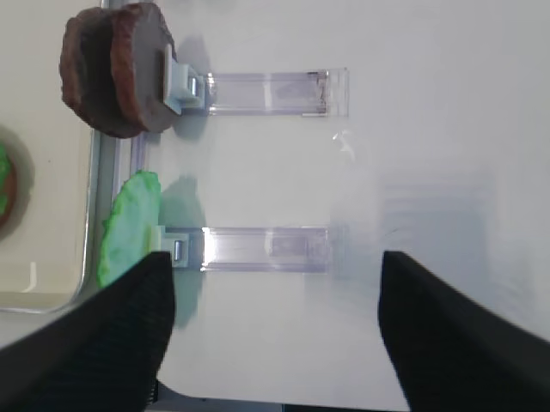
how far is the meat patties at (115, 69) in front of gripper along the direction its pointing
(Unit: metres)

0.166 m

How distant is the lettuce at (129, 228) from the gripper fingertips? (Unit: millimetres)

167 mm

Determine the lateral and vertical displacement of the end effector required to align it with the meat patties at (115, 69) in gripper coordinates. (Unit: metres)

Left: 0.098 m, up: 0.043 m

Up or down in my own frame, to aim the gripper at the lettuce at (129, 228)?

Down

